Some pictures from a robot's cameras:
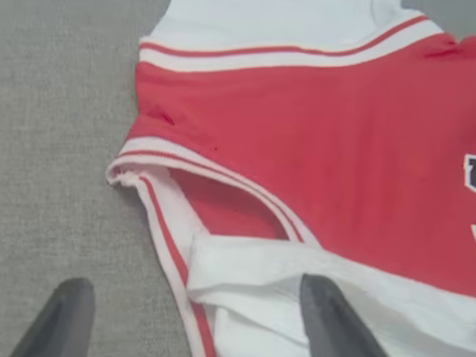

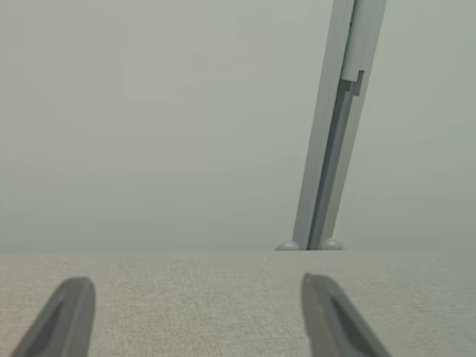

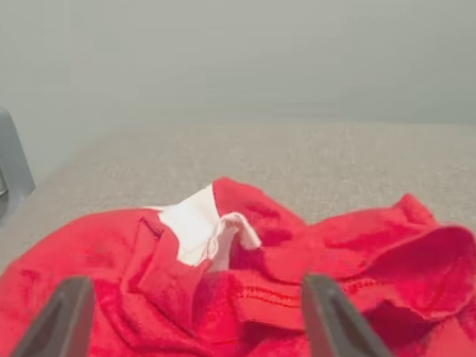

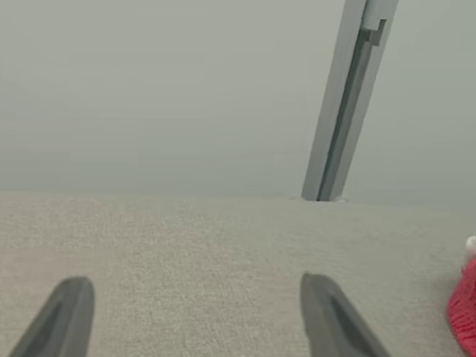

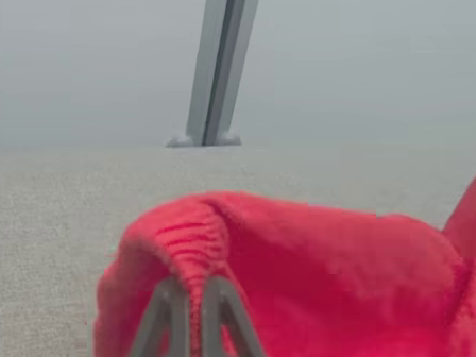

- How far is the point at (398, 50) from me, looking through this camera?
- 80.7 cm.
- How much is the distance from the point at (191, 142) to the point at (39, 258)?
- 49.4 cm.
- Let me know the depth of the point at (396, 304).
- 18.3 cm.
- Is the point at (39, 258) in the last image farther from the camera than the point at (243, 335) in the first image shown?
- Yes.
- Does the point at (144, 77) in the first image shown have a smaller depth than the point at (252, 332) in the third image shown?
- No.
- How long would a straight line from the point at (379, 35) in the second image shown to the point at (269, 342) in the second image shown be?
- 53.4 cm.
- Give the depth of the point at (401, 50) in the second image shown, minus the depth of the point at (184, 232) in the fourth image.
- 37.7 cm.
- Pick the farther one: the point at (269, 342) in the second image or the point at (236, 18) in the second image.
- The point at (236, 18) in the second image.
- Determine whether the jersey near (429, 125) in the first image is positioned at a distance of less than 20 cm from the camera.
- No.
